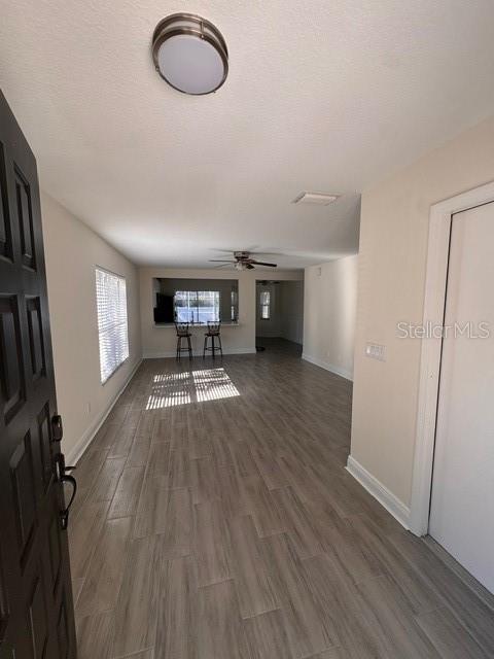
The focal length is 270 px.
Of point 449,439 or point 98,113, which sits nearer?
point 98,113

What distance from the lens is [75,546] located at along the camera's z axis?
1.73 m

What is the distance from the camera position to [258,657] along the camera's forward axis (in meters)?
1.18

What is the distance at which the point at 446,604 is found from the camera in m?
1.41

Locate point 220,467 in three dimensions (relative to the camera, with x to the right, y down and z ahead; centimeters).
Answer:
(-25, 131, 258)

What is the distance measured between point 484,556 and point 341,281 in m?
4.83

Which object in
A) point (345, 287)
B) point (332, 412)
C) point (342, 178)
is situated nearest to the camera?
point (342, 178)

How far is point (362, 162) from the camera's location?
1.77 m

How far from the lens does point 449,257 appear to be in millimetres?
1665

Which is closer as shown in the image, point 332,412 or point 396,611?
point 396,611

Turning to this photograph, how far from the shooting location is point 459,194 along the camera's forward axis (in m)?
1.53

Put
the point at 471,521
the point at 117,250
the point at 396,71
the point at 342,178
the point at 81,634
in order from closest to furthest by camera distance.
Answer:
the point at 396,71
the point at 81,634
the point at 471,521
the point at 342,178
the point at 117,250

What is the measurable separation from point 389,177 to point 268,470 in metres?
2.62

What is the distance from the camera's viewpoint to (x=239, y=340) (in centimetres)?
815

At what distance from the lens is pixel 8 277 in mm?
711

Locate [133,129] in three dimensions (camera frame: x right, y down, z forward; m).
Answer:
(-0.59, -1.04, 1.41)

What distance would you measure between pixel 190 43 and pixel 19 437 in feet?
4.27

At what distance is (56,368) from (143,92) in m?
2.10

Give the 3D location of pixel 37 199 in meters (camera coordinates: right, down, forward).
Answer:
(-0.81, -0.50, 1.05)

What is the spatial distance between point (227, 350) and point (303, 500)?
6107 mm

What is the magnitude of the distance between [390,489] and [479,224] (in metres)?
1.88

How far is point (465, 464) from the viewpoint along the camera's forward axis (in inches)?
63.2

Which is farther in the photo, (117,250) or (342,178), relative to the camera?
(117,250)
